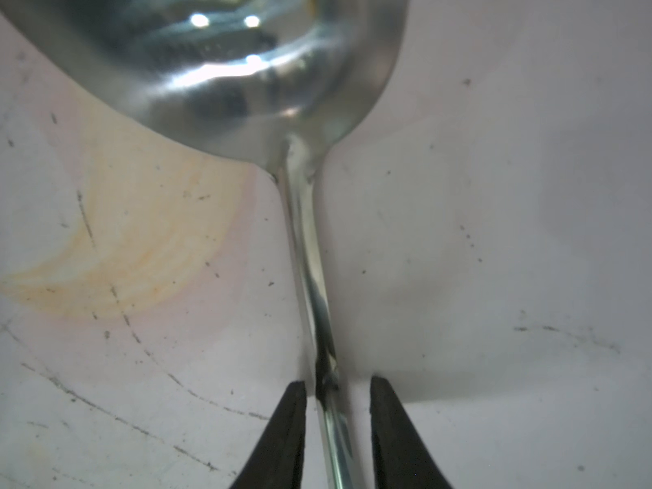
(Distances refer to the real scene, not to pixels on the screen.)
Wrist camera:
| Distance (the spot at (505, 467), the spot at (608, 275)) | 7.1 centimetres. |
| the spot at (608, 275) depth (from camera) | 7.5 centimetres. |
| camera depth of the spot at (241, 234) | 9.0 centimetres. |
